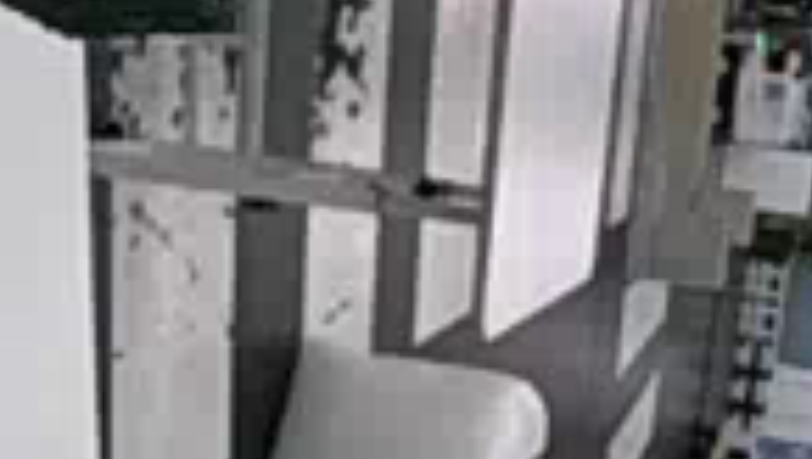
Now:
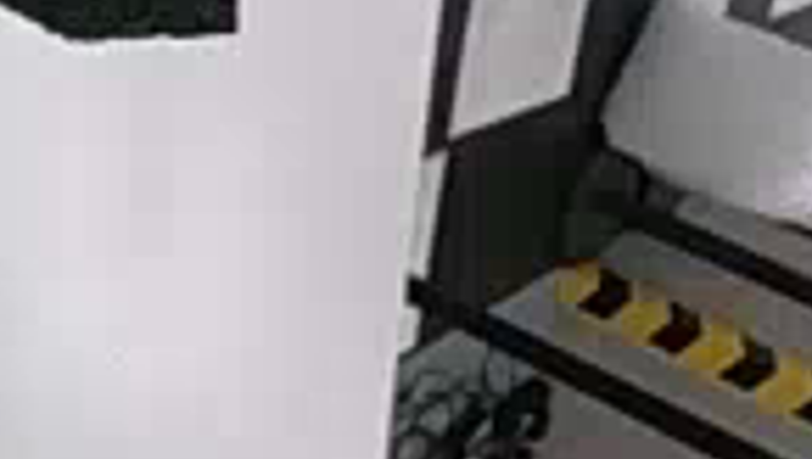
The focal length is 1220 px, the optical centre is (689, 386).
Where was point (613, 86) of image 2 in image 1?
[274, 444]
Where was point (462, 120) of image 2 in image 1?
out of view
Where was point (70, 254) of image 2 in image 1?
out of view
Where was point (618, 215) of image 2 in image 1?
out of view
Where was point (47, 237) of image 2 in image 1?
out of view
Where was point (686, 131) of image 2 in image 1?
out of view
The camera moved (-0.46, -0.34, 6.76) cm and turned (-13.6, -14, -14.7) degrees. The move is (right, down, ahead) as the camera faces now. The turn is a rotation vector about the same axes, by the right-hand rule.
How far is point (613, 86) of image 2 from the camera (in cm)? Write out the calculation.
Match in image 1: (274, 444)
Lens distortion: small
With the camera's turn undone = (274, 444) rotated by (13.6, 14, 14.7) degrees = (615, 90)
Shift in y = 90 − 86 = 4 px, too small to triangulate
Estimated depth ≈ 260.9 cm
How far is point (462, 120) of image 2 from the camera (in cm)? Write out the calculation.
Match in image 1: out of view, so can't triangulate
Estimated depth ≈ 211.9 cm
